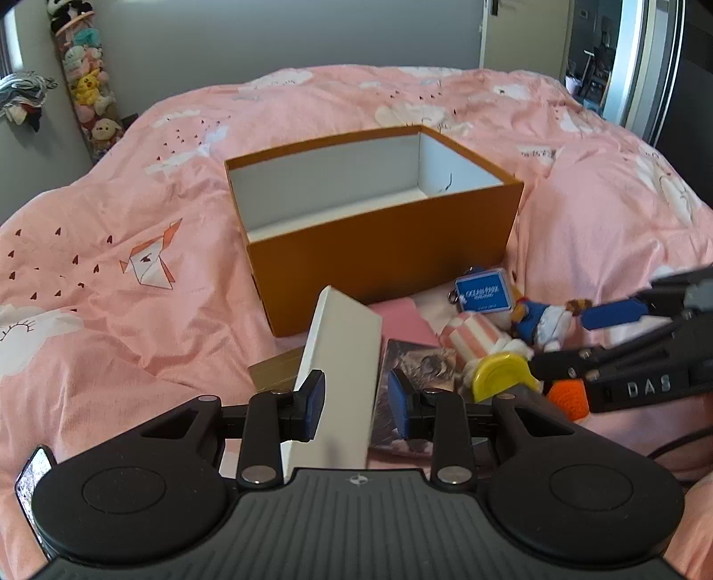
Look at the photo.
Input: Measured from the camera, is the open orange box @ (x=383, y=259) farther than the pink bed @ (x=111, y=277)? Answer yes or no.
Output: No.
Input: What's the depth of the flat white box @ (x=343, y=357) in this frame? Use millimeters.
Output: Around 239 mm.
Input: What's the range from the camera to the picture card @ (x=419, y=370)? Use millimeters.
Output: Around 248 mm.
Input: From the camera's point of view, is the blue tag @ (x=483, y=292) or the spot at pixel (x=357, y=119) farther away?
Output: The spot at pixel (x=357, y=119).
